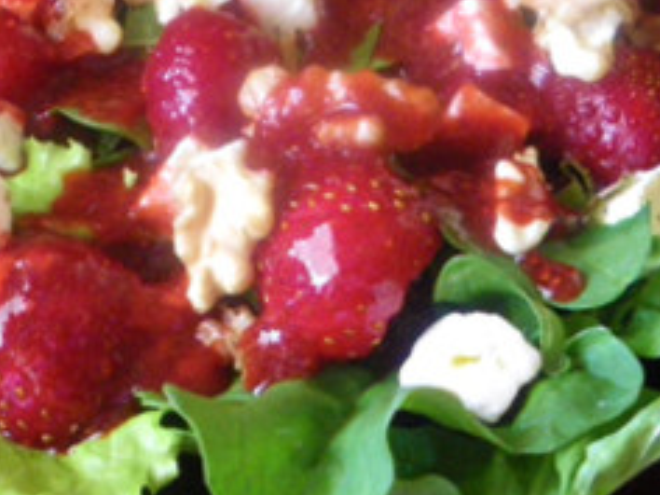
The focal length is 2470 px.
Input: how long is the strawberry @ (336, 267)
Output: Tip to tip, the strawberry @ (336, 267) measures about 0.034 m.
Input: In this picture, how far from the camera is the strawberry @ (336, 267)?
Output: The strawberry @ (336, 267) has a depth from the camera of 0.327 m.
